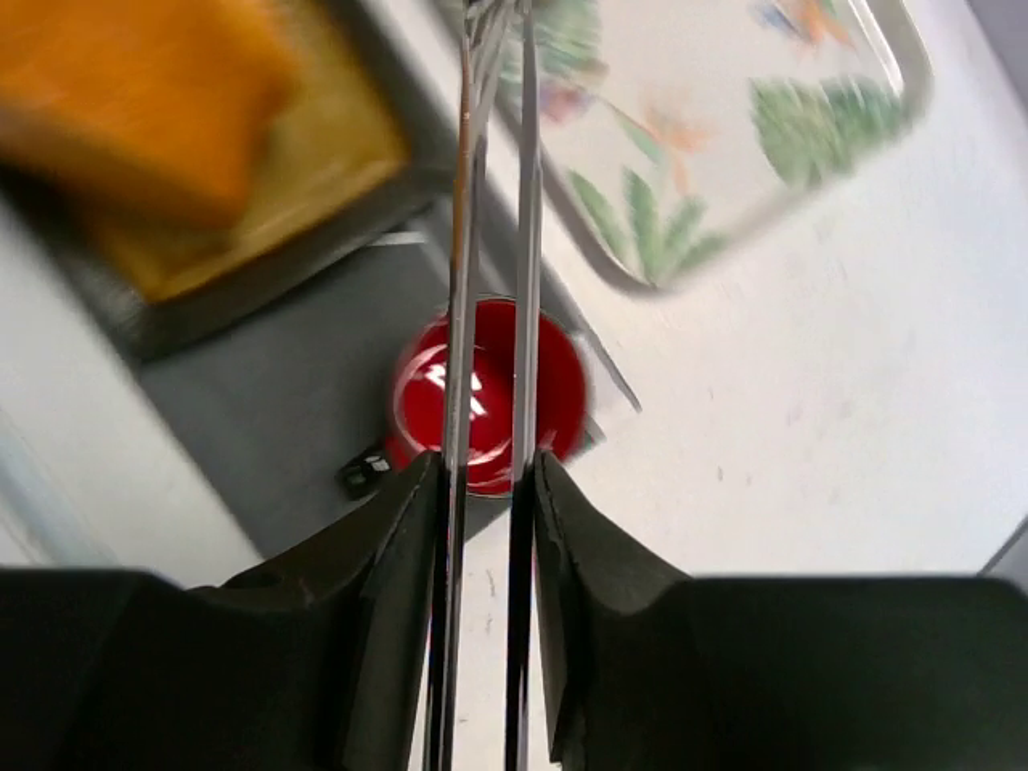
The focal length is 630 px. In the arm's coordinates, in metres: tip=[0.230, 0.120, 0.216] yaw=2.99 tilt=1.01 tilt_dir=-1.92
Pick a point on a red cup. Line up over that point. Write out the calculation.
Red cup: at (420, 384)
Going straight down, the gripper lands at: (391, 456)
Offset right in the picture ≈ 0.003 m
Offset up in the picture ≈ 0.033 m
Picture right, in the arm's axes = (cos(yaw), sin(yaw)) = (cos(2.99), sin(2.99)) = (-0.989, 0.151)
Picture up, in the arm's axes = (-sin(yaw), cos(yaw)) = (-0.151, -0.989)
Move = offset right × picture right + offset up × picture up = 0.003 × (-0.989, 0.151) + 0.033 × (-0.151, -0.989) = (-0.008, -0.032) m
New position = tip + move = (0.230, 0.120) + (-0.008, -0.032) = (0.222, 0.088) m
Length of the move = √((-0.008)² + (-0.032)²) = 0.033 m
Lined up before the move (within 0.02 m)? 0.033 ≥ 0.02, so no
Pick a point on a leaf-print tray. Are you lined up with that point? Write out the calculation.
Leaf-print tray: at (701, 116)
Going straight down, the gripper lands at: (391, 456)
Offset right in the picture ≈ 0.189 m
Offset up in the picture ≈ 0.221 m
Picture right, in the arm's axes = (cos(yaw), sin(yaw)) = (cos(2.99), sin(2.99)) = (-0.989, 0.151)
Picture up, in the arm's axes = (-sin(yaw), cos(yaw)) = (-0.151, -0.989)
Move = offset right × picture right + offset up × picture up = 0.189 × (-0.989, 0.151) + 0.221 × (-0.151, -0.989) = (-0.220, -0.190) m
New position = tip + move = (0.230, 0.120) + (-0.220, -0.190) = (0.010, -0.070) m
Length of the move = √((-0.220)² + (-0.190)²) = 0.291 m
Lined up (within 0.02 m)? 0.291 ≥ 0.02, so no
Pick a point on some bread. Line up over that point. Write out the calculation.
Bread: at (140, 105)
Going straight down, the gripper lands at: (391, 456)
Offset right in the picture ≈ -0.105 m
Offset up in the picture ≈ 0.126 m
Picture right, in the arm's axes = (cos(yaw), sin(yaw)) = (cos(2.99), sin(2.99)) = (-0.989, 0.151)
Picture up, in the arm's axes = (-sin(yaw), cos(yaw)) = (-0.151, -0.989)
Move = offset right × picture right + offset up × picture up = -0.105 × (-0.989, 0.151) + 0.126 × (-0.151, -0.989) = (0.085, -0.140) m
New position = tip + move = (0.230, 0.120) + (0.085, -0.140) = (0.315, -0.020) m
Length of the move = √(0.085² + (-0.140)²) = 0.164 m
Lined up before the move (within 0.02 m)? 0.164 ≥ 0.02, so no
